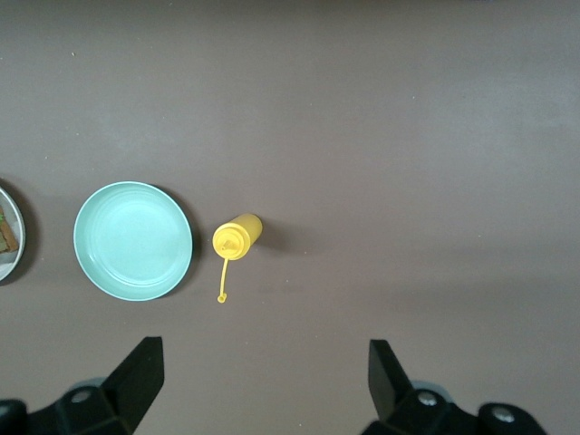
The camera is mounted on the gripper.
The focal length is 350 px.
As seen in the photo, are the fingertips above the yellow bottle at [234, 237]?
No
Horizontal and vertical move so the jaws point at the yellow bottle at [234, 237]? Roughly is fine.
Left: 0.06 m and up: 0.01 m
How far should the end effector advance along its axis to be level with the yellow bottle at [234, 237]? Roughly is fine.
0.27 m
